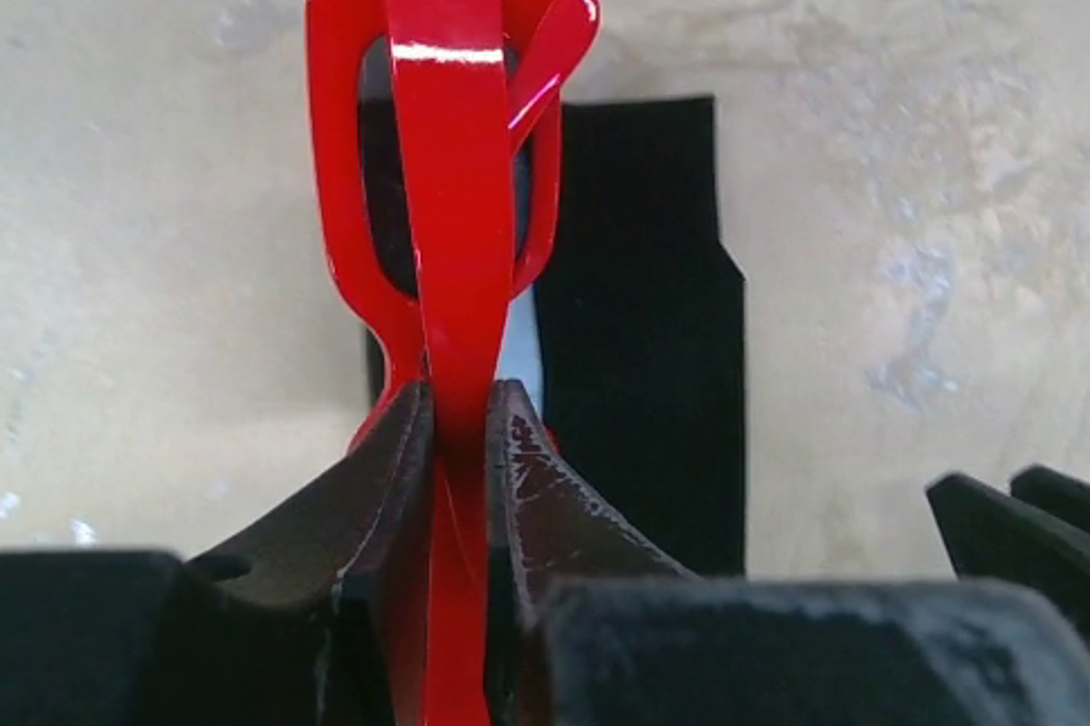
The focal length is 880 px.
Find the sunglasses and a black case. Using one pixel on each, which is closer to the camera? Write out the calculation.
Sunglasses: at (446, 156), depth: about 13.2 cm
Black case: at (648, 313), depth: about 26.4 cm
Comparison: 13.2 < 26.4
Answer: sunglasses
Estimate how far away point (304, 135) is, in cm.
25.4
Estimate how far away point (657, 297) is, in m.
0.26
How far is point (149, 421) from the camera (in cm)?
24.8
